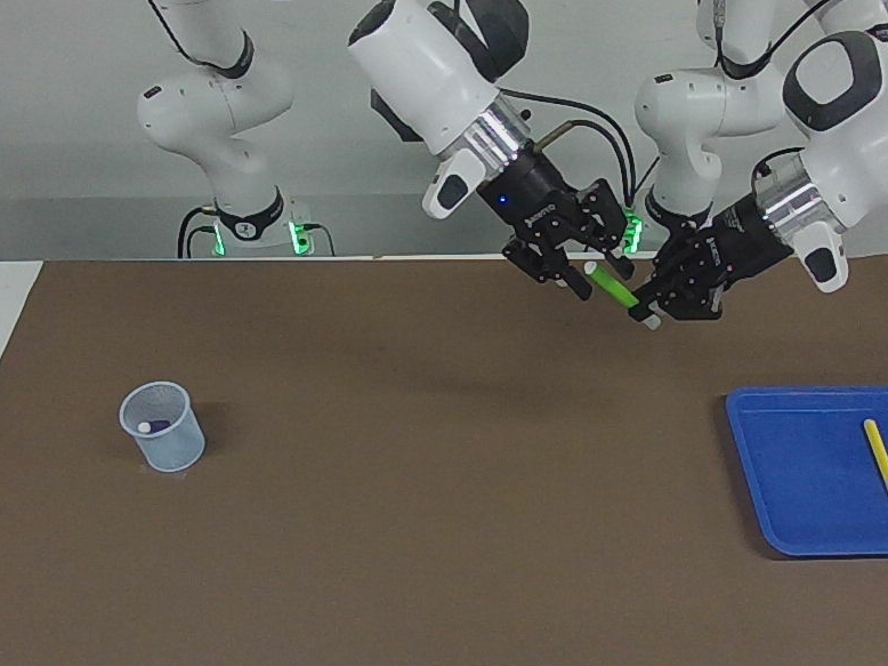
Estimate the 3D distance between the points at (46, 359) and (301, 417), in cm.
42.8
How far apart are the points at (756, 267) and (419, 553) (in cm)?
53.7
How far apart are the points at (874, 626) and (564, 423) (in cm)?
47.4
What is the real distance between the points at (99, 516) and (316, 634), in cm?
34.9
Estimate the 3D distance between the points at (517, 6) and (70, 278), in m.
0.909
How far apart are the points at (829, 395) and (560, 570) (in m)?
0.499
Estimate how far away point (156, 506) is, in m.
0.955
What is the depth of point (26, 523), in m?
0.939
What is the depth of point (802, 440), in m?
1.028
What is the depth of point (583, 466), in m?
1.005
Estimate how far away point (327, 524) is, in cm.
94.6
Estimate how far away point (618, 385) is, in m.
1.089
